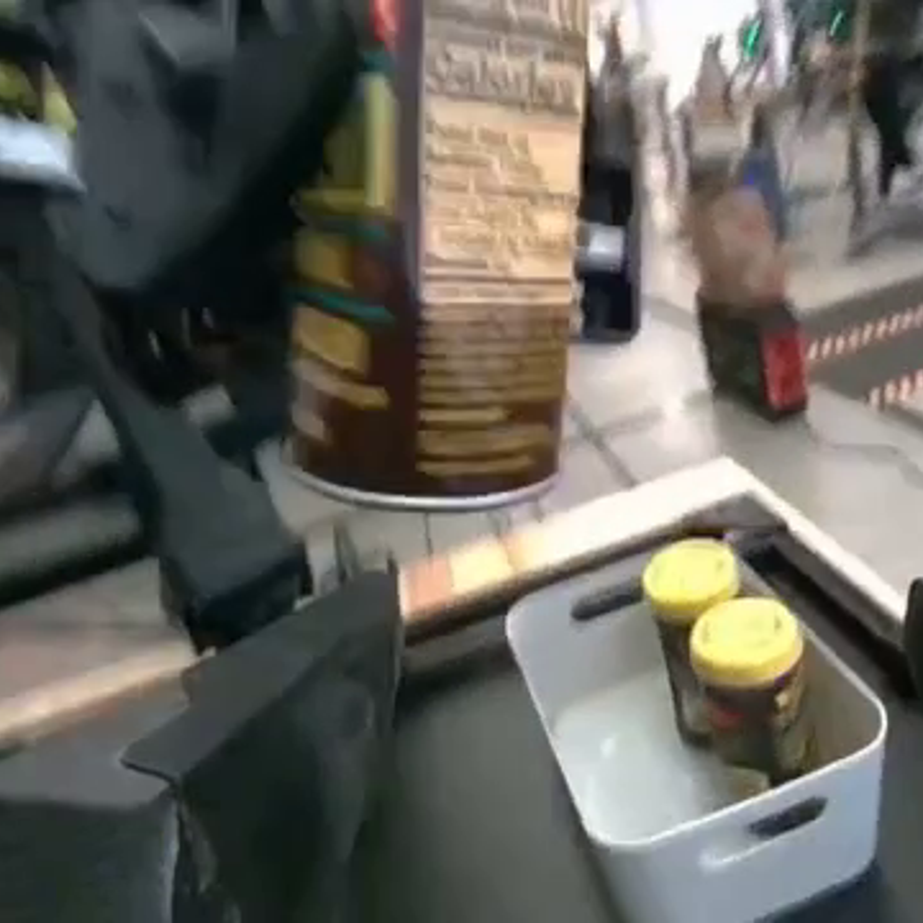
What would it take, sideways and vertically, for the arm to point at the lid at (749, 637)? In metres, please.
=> 0.065 m to the right; 0.148 m down.
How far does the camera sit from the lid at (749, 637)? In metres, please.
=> 0.374 m.
